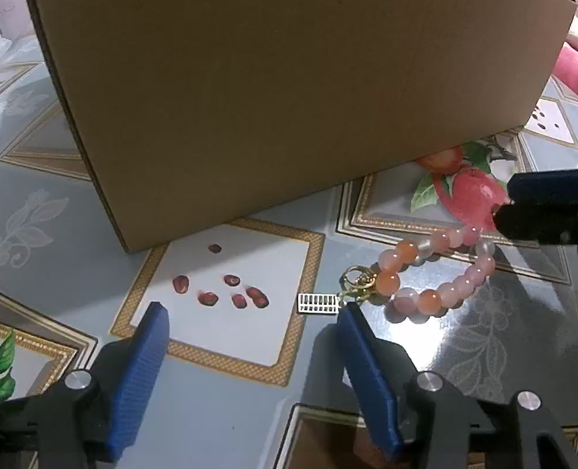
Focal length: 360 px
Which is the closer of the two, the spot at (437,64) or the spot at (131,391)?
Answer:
The spot at (131,391).
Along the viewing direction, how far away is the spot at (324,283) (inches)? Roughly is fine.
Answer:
5 in.
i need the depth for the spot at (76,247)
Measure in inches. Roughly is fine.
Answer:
5 in.
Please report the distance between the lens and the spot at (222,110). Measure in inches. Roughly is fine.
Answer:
4 in.
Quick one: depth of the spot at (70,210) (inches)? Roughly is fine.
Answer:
6 in.
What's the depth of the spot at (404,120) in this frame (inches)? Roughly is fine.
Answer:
6 in.
